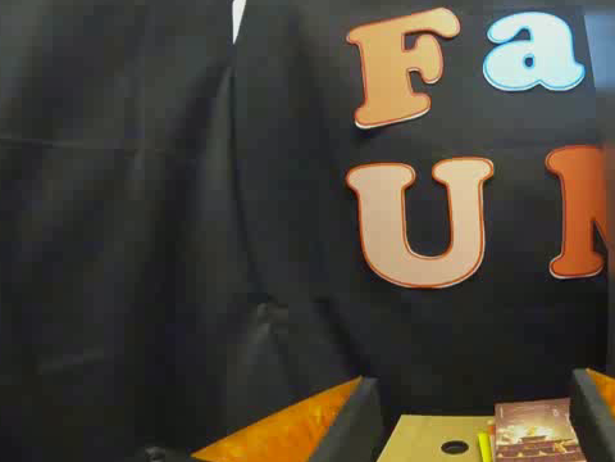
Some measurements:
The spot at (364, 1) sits ninety-two centimetres from the camera.
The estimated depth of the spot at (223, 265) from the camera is ninety-four centimetres.
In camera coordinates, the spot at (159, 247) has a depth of eighty centimetres.
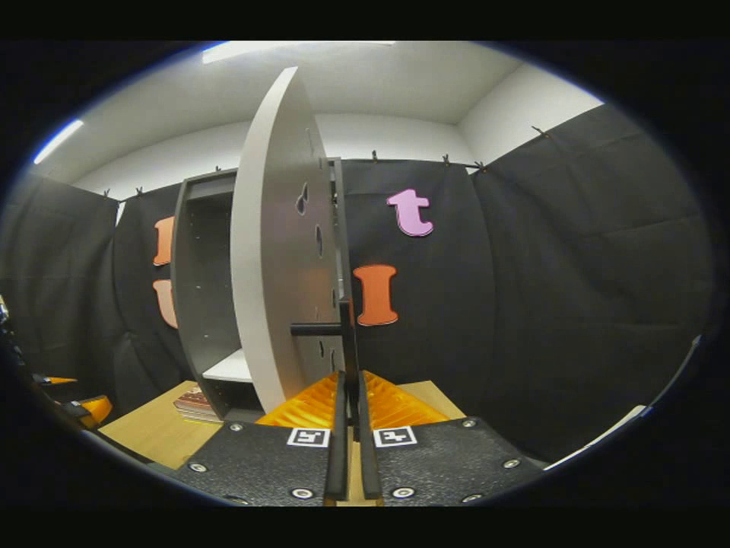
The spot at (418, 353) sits seventy-nine centimetres from the camera.
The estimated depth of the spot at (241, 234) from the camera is nine centimetres.
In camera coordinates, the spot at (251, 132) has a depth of ten centimetres.
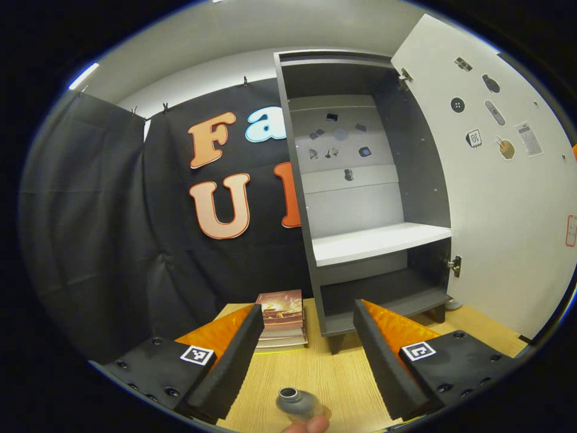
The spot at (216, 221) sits eighty-seven centimetres from the camera.
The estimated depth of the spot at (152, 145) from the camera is eighty-seven centimetres.
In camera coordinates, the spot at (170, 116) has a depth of eighty-seven centimetres.
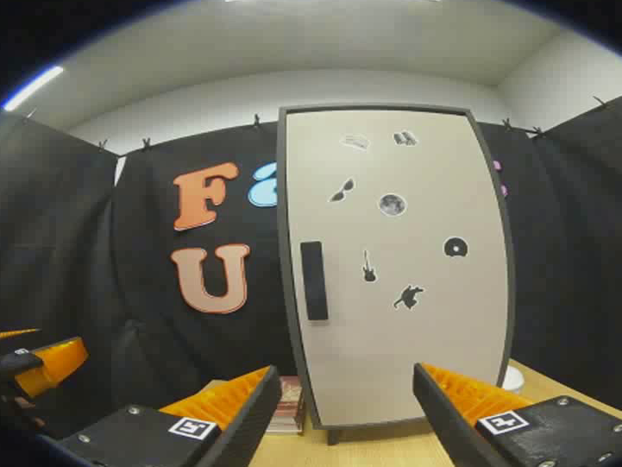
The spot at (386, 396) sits thirty-seven centimetres from the camera.
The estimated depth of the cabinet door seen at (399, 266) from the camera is forty-one centimetres.
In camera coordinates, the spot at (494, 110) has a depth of one hundred fifty-three centimetres.
